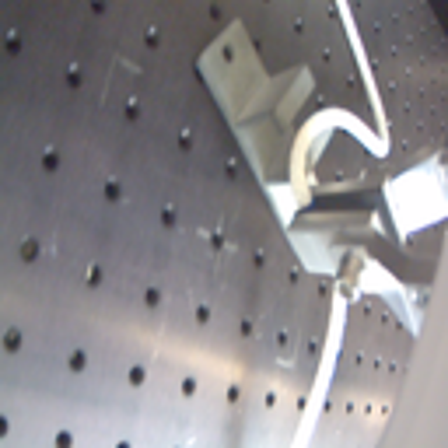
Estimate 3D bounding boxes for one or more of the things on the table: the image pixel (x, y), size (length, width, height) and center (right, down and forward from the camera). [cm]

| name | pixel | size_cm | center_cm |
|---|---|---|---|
| metal bracket | [260, 110] | [7.3, 3.0, 2.8] | [2.4, -3.5, 16.1] |

